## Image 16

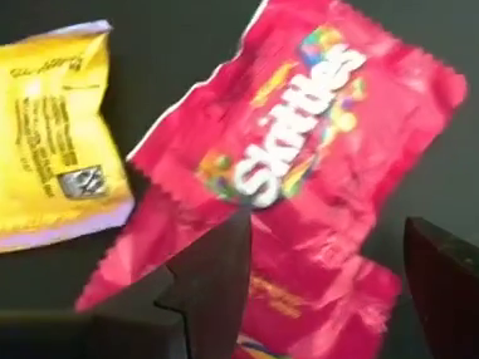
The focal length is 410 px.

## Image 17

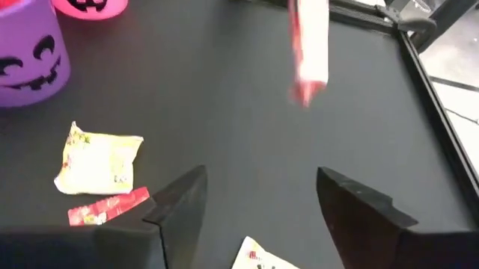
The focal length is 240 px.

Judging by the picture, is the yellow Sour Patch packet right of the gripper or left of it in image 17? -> left
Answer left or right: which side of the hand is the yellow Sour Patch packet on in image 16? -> left
